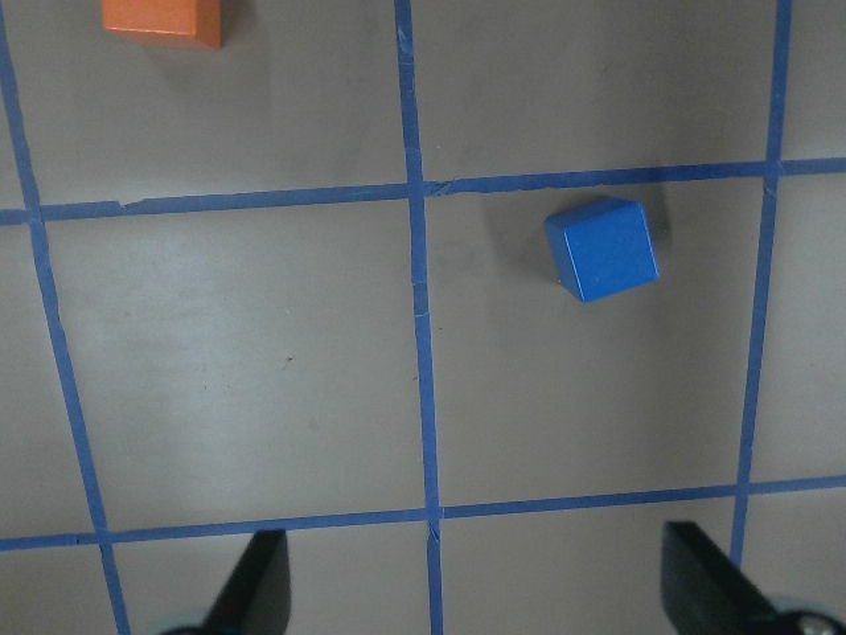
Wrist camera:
Q1. For alignment with the blue block located at [600, 244], how should the TCP move sideways and vertically in the tool frame?
a. right: 9 cm, up: 8 cm
b. left: 9 cm, down: 8 cm
c. right: 9 cm, down: 8 cm
d. left: 9 cm, up: 8 cm
A1. a

Q2. How far must the jaws travel forward to reach the level of the blue block located at [600, 244]?
a. 10 cm
b. 21 cm
c. 2 cm
d. 5 cm
A2. b

